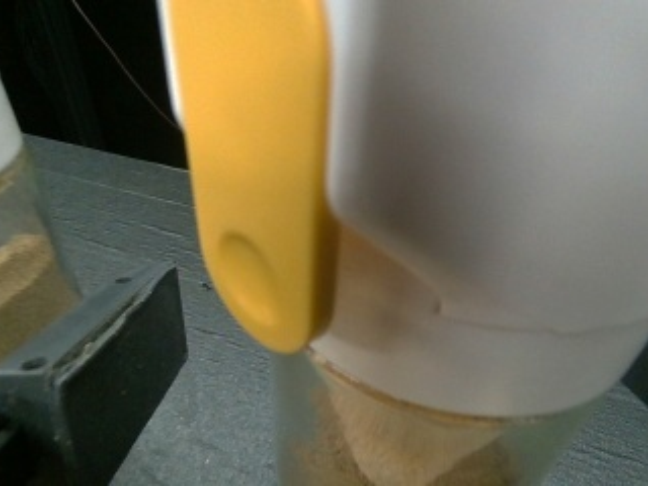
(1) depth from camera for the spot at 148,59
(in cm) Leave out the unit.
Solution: 145.4
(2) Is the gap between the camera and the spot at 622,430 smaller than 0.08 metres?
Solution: Nope.
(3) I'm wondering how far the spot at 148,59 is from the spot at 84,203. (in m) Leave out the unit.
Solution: 1.364
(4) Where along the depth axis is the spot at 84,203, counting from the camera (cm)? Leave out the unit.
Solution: 28.5
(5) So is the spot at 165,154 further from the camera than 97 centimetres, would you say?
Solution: Yep.
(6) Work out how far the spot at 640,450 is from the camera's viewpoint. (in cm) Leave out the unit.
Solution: 19.4
